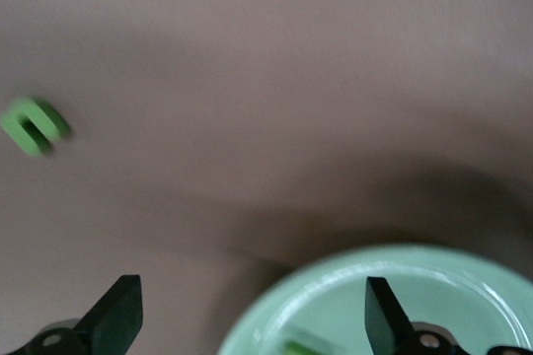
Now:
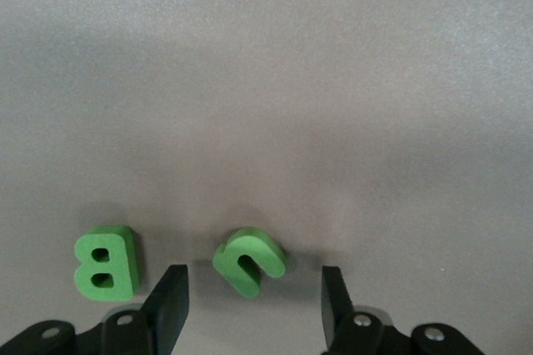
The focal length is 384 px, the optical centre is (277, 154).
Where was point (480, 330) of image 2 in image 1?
[224, 202]
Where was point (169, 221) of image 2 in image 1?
out of view
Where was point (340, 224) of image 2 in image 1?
[106, 101]
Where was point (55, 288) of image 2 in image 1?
out of view
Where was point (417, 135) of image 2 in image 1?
[162, 29]
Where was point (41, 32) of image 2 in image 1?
out of view
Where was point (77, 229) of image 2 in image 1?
out of view
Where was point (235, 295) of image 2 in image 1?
[28, 159]
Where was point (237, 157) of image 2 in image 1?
[22, 38]
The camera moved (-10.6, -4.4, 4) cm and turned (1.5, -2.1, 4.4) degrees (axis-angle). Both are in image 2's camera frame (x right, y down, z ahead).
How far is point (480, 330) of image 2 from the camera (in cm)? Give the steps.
Same point in image 1: (224, 202)
Lens distortion: small
Without the rotation = (224, 202) rotated by (-1.5, 2.1, -4.4) degrees = (242, 215)
Disparity in x = 242 - 480 = -238 px
Pixels from centre = 242 - 277 = -35 px
Depth = (focal length · move right - pixels from centre · move ahead) / disparity = (384 · (-10.6) - (-35) · 4) / (-238) = (-4070.4 - (-140)) / (-238) = -3930.4 / (-238) = 16.5 cm
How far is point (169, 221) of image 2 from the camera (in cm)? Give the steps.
Same point in image 1: out of view, so can't triangulate
Depth by eye ≈ 16.0 cm
